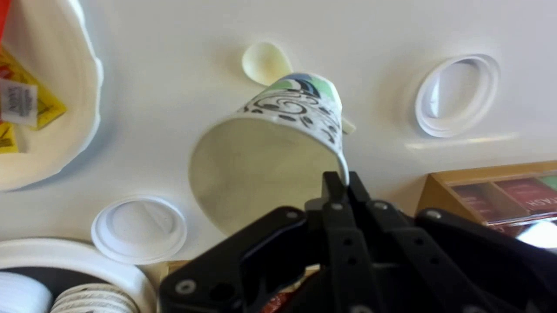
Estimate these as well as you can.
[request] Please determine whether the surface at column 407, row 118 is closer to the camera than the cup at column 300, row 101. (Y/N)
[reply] N
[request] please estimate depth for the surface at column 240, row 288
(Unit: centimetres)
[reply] 8.8
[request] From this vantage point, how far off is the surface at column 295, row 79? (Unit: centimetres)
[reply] 22.1
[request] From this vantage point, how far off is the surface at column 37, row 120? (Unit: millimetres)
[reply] 267
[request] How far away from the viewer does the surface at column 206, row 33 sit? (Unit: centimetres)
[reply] 26.4
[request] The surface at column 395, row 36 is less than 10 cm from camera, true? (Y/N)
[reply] N
